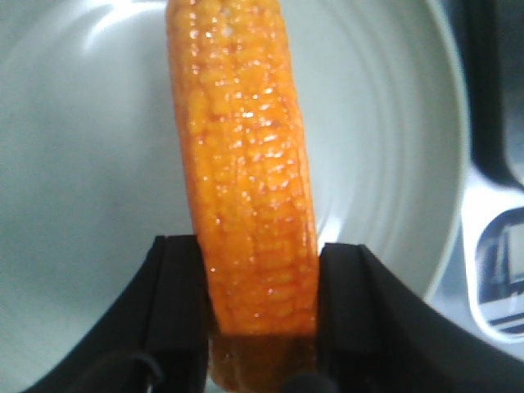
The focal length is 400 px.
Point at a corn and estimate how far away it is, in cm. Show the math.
Position in the image: (239, 118)
Opposite edges: (186, 187), (308, 169)
Size in pixels = √((308 - 186)² + (187 - 169)²) = 123 px
Real size ≈ 3.1 cm
Distance from the camera = focal length · real size / size in pixels = 400 · 3.1 / 123 = 10.1 cm
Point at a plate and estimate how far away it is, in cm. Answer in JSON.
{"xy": [92, 175], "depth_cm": 14.7}
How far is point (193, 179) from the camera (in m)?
0.099
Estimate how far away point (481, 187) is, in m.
0.151
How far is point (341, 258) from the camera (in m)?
0.105
